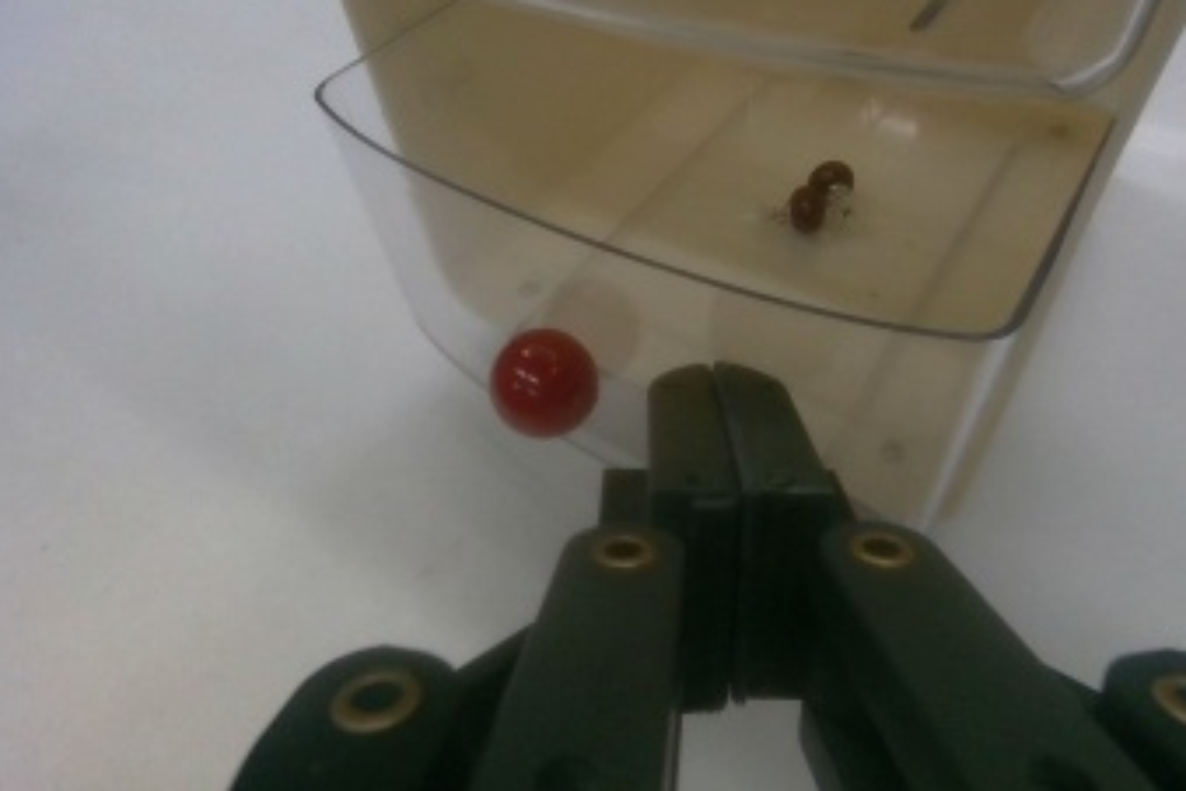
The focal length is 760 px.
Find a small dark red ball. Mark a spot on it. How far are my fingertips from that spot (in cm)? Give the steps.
Where the fingertips would meet: at (703, 419), depth ≈ 11.2 cm
Small dark red ball: at (544, 376), depth ≈ 9.5 cm
Forward = object depth − fingertip depth = 9.5 − 11.2 = -1.7 cm
Right of the fingertips ≈ -2.1 cm
Down from the fingertips ≈ -0.6 cm
Straight-line distance = √(forward² + right² + down²) = √((-1.7)² + (-2.1)² + (-0.6)²) = 2.8 cm
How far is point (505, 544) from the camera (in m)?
0.166
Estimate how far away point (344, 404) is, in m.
0.195
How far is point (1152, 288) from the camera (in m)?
0.201
